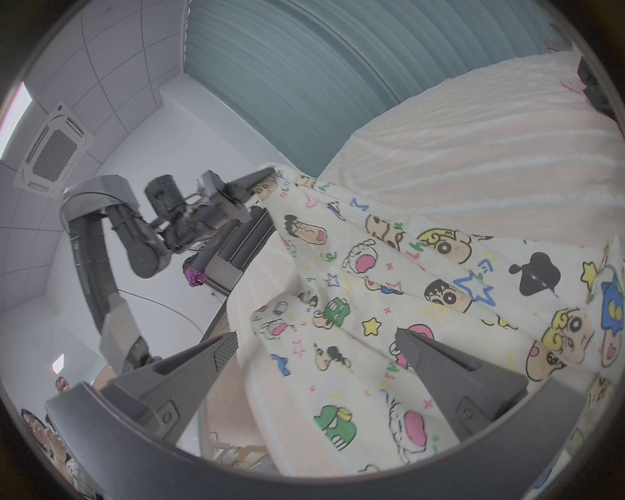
- I want to know how far pixel (283, 381) is from the camera. Answer in a sentence.
- The distance from the camera to pixel (283, 381) is 0.2 m.
- pixel (220, 265) vs pixel (455, 337), which is further away
Answer in a sentence.
- Looking at pixel (220, 265) and pixel (455, 337), the one further back is pixel (220, 265).
- How much distance separates the camera from pixel (312, 144)? Answer in a sentence.
- Looking through the camera, pixel (312, 144) is about 1.8 m away.
- distance camera pixel (357, 317)
Answer in a sentence.
- From the look of it, pixel (357, 317) is 0.2 m from the camera.
